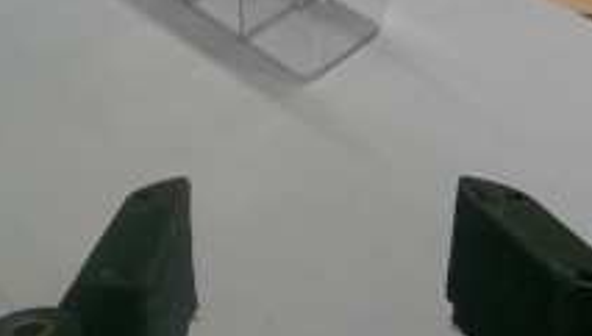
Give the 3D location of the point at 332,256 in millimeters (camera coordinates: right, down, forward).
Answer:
(13, 33, 222)

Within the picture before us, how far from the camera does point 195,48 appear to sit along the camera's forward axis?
0.295 m

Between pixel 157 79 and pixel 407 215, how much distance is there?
13.0cm

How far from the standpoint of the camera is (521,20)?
32.0 centimetres

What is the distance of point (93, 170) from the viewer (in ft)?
0.796

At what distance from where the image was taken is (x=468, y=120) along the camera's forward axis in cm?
27.1

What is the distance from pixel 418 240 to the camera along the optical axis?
0.229m

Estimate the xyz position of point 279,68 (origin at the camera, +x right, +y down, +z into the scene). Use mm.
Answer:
(-8, -47, 287)

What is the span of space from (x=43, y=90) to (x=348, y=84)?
13.9 cm

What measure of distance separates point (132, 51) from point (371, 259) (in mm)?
156

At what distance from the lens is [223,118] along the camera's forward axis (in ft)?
0.869

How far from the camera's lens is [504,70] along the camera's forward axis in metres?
0.294

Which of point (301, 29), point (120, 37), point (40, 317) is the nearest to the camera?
point (40, 317)

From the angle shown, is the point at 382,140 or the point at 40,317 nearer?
the point at 40,317

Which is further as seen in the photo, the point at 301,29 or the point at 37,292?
the point at 301,29

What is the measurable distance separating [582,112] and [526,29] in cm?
6.0

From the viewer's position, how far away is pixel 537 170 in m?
0.255

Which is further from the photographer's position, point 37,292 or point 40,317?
point 37,292

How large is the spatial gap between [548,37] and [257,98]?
154 millimetres

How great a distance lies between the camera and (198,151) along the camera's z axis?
0.252 meters

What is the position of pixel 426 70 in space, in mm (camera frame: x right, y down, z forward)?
(61, -46, 290)

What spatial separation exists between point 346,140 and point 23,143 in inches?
5.37

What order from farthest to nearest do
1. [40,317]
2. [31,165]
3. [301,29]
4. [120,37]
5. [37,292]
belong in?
[120,37] > [301,29] > [31,165] > [37,292] > [40,317]
